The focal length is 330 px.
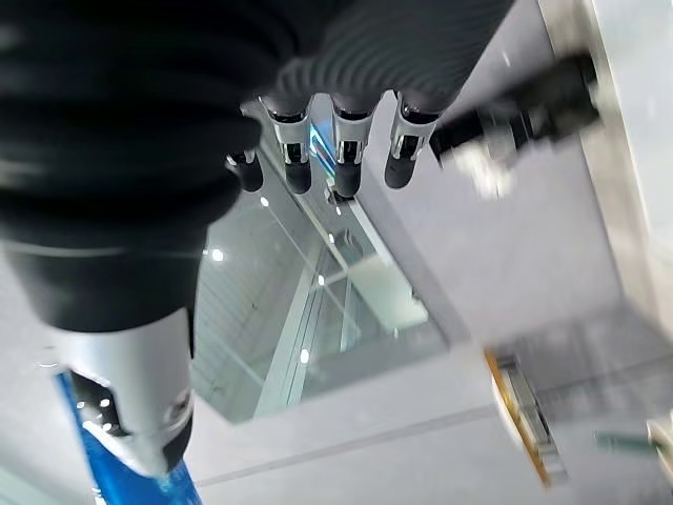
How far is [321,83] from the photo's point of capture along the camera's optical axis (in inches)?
3.52

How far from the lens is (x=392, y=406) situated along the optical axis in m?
0.830

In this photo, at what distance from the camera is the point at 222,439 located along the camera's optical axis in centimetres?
100.8

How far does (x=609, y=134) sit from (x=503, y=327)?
1.233 ft

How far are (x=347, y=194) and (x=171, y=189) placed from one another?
0.452ft

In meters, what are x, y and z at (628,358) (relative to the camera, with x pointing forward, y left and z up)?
(0.631, -0.586, -0.171)

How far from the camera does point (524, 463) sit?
0.854 m

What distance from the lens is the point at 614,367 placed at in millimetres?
649

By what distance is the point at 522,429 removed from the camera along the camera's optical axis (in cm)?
62.8

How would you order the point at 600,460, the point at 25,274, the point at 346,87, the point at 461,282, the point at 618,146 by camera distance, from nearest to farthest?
the point at 25,274 < the point at 346,87 < the point at 618,146 < the point at 461,282 < the point at 600,460

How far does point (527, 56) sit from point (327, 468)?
1.071 metres

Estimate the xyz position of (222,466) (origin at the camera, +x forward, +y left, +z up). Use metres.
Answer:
(1.085, 0.319, -0.645)

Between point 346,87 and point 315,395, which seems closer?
point 346,87

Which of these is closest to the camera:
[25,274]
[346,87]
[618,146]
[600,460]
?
[25,274]

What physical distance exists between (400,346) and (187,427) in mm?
677

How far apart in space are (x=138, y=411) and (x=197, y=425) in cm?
106.9

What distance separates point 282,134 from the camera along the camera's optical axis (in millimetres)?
144

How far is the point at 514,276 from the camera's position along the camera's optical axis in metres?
0.582

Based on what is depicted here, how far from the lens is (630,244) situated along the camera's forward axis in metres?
0.467

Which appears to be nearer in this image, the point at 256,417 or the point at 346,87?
the point at 346,87

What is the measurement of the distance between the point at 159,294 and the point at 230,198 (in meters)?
0.027

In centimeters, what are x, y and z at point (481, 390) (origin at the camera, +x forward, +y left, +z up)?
(74.8, -36.0, -27.5)

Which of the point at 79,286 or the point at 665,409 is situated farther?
the point at 665,409
